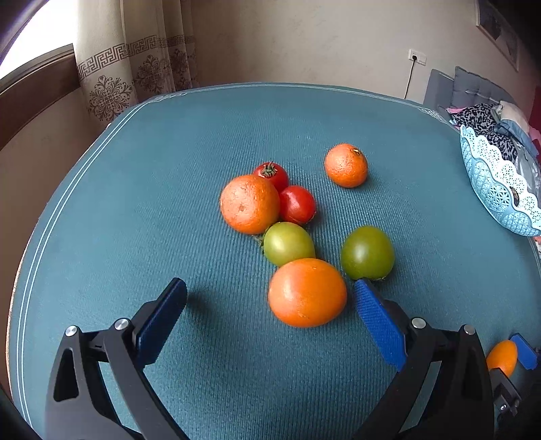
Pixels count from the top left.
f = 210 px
Input: Compare the depth of the surface at (97,289) and the surface at (395,77). Which is farther?
Output: surface at (395,77)
Input: Compare the depth of the surface at (120,314) and the surface at (134,83). Which is farther?
Output: surface at (134,83)
Input: Compare the depth of the surface at (218,208) and the surface at (280,288). Which is farther?
Output: surface at (218,208)
Input: what depth is the surface at (372,371) at
(in cm) Just the number.
Output: 8.8
Input: If you measured straight from the surface at (395,77) to the surface at (134,83) with a ruler, what would you get (cm)? Just the number.
Output: 159.9
